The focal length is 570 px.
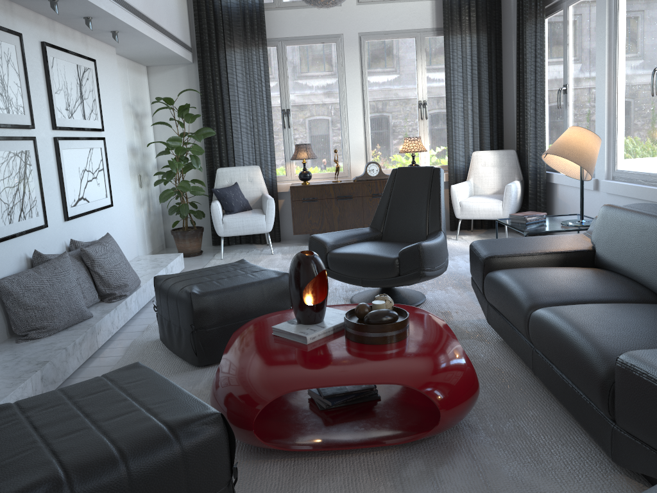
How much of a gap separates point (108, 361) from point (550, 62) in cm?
450

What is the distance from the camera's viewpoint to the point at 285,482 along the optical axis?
1753 mm

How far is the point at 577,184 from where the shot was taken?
463cm

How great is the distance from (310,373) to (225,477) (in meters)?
0.48

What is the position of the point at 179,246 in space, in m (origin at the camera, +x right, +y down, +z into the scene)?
(-1.43, 0.22, 5.47)

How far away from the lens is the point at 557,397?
205cm

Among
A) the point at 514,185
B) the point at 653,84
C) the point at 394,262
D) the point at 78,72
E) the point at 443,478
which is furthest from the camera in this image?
the point at 514,185

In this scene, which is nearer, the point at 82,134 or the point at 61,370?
the point at 61,370

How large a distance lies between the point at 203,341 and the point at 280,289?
46 centimetres

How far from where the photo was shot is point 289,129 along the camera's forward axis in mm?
5917

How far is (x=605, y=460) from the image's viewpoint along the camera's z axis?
1.74 meters

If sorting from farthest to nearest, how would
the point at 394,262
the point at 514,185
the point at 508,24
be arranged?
1. the point at 508,24
2. the point at 514,185
3. the point at 394,262

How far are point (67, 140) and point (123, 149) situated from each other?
3.50 feet

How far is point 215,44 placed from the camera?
566 centimetres

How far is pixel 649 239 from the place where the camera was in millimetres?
2445

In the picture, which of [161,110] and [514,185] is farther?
[161,110]

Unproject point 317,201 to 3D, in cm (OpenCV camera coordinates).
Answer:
(-11, -21, 554)

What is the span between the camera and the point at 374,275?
3287 mm

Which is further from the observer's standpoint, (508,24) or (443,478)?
(508,24)

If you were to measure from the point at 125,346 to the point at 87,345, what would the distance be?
0.24 m

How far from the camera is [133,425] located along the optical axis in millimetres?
1395

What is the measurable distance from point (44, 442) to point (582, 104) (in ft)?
14.9

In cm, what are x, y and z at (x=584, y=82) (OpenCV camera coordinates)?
(206, -114, 458)
